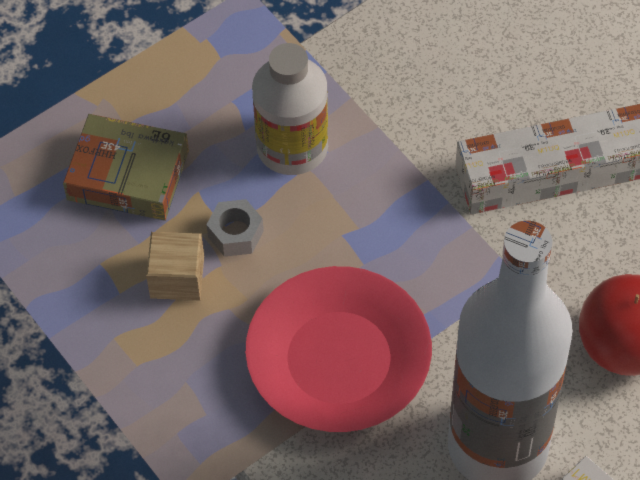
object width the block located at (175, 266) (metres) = 0.04
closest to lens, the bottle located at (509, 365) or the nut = bottle
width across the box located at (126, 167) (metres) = 0.09
